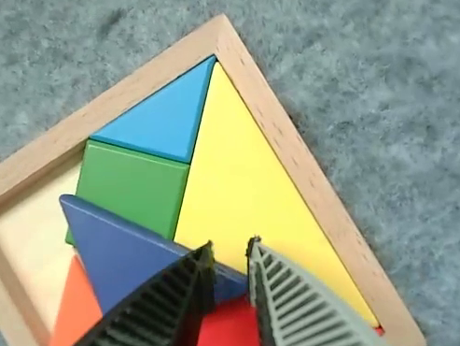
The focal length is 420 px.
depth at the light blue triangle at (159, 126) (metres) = 0.133
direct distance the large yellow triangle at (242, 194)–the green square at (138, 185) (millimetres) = 33
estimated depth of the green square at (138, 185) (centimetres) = 13.4
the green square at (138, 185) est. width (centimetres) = 2.1
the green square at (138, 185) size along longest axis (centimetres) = 3.5
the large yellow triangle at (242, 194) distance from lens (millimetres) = 131
